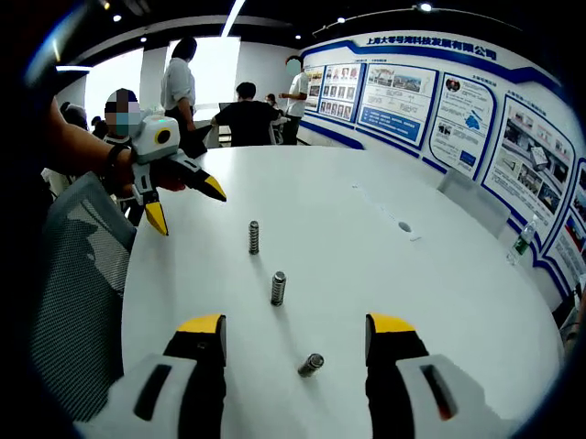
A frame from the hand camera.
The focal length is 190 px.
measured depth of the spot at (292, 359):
172mm
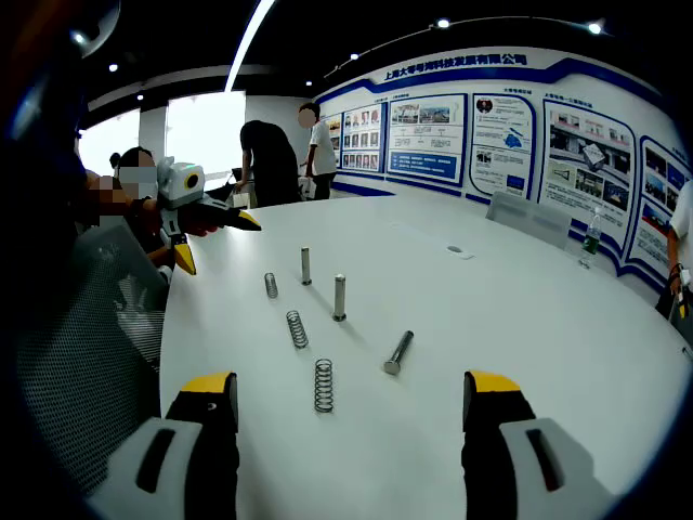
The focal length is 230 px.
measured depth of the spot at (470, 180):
1907mm
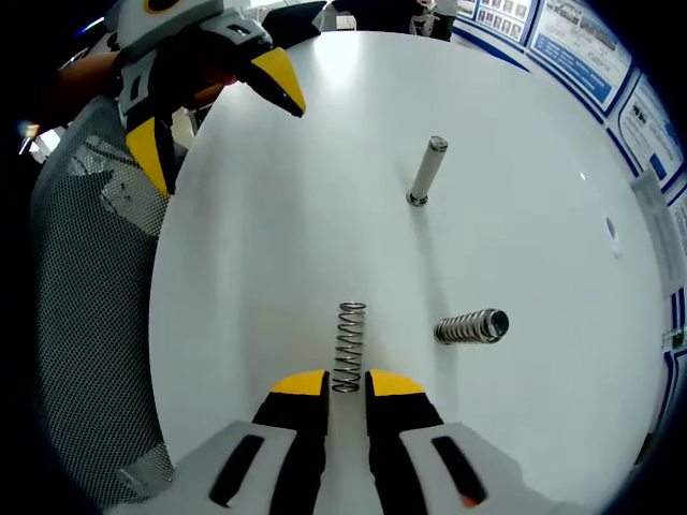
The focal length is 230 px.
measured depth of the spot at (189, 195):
166mm
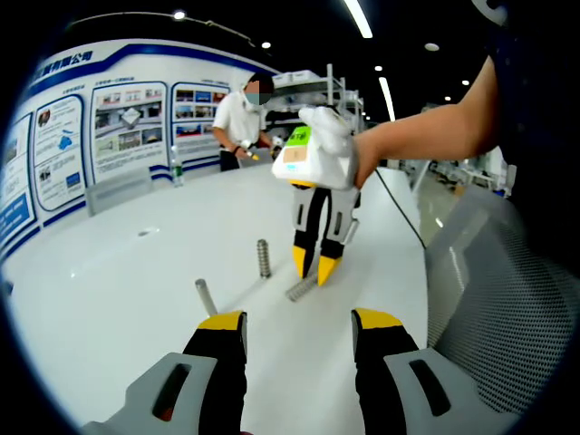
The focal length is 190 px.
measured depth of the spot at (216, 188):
773mm
